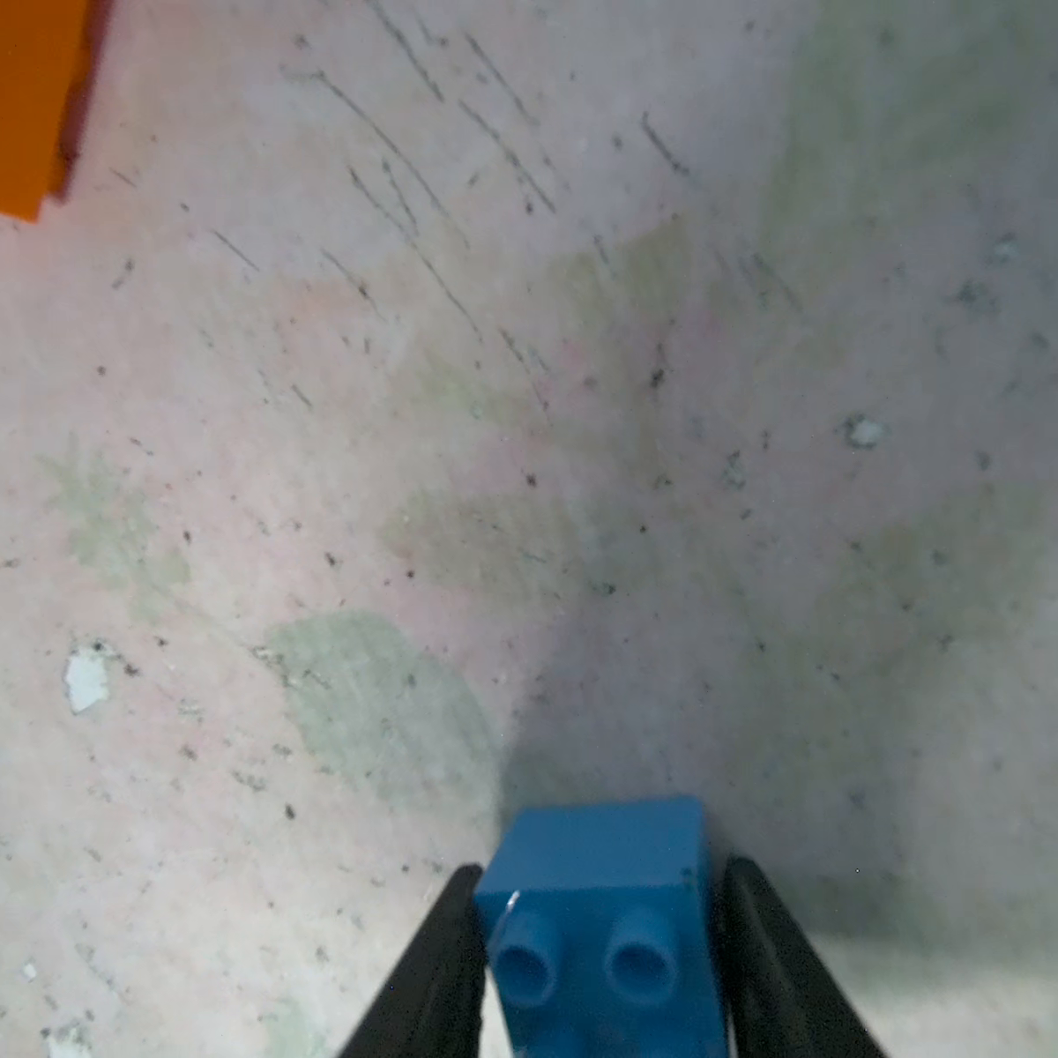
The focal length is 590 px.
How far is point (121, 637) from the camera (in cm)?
11.4
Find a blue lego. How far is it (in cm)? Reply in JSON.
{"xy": [592, 887], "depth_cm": 7.8}
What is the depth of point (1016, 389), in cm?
7.6
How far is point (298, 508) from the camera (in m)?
0.10
